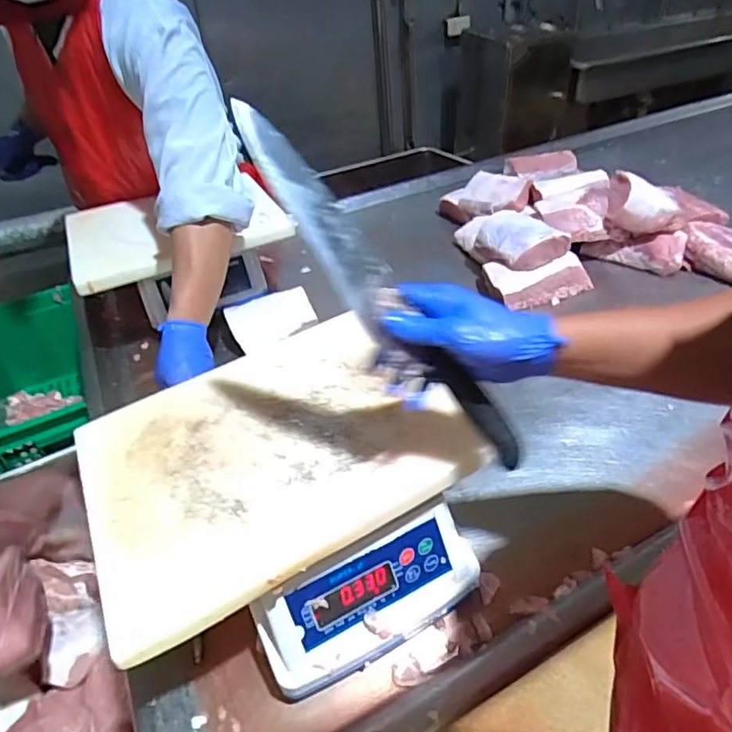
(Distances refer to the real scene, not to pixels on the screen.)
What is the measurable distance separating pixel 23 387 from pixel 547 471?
4.720 ft

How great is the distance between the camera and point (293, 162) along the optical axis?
16.91 inches

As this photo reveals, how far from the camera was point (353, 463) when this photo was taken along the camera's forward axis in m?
0.55

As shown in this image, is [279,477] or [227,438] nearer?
[279,477]

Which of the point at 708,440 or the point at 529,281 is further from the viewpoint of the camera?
the point at 529,281

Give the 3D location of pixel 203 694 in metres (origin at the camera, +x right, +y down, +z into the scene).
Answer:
(-0.161, 0.328, 0.568)

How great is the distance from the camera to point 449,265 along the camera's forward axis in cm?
121.5

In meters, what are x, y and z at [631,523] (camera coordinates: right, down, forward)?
(0.321, 0.190, 0.662)

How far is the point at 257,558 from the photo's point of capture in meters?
0.49

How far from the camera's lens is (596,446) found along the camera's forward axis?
0.76 m

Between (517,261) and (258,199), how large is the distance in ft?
1.65

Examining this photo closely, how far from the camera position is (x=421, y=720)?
0.51 m

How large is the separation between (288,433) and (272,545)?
0.13 metres

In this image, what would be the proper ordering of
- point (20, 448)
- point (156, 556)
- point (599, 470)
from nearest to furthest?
point (156, 556) < point (599, 470) < point (20, 448)

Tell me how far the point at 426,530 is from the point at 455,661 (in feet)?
0.43

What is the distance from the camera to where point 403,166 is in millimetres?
2231

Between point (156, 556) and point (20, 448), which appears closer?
point (156, 556)

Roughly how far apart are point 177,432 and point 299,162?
1.116 ft

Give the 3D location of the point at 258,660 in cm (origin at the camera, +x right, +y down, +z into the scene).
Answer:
(-11.0, 30.5, 58.6)

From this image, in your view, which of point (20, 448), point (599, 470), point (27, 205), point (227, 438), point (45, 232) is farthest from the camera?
point (27, 205)

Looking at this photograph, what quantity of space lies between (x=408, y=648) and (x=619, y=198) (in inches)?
37.30

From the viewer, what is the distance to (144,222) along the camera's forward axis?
1.08 metres

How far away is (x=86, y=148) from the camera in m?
1.11
